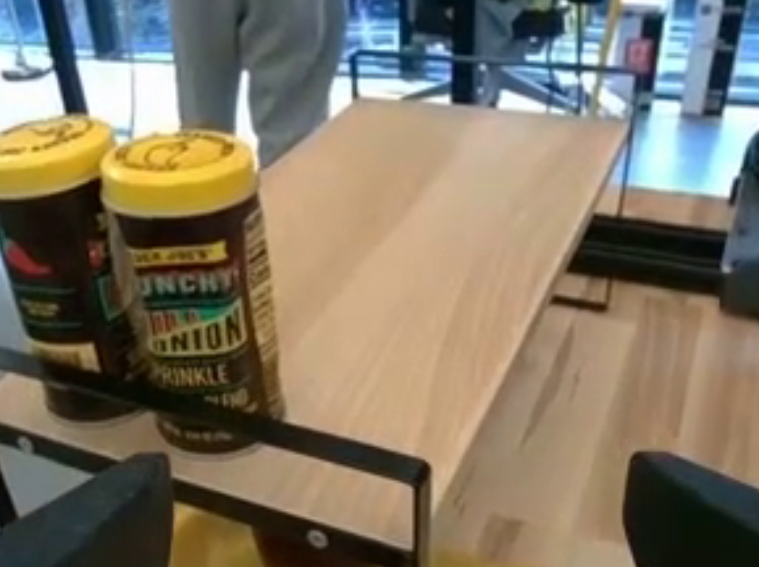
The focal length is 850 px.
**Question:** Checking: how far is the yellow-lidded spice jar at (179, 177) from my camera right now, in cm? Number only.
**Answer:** 25.3

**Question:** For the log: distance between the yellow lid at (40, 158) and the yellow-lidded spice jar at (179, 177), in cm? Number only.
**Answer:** 5.2

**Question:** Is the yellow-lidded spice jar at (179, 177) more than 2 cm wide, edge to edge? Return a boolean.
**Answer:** True

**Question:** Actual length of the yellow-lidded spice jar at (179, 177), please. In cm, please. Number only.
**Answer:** 9.1

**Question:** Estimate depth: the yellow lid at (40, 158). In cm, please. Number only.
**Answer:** 27.2

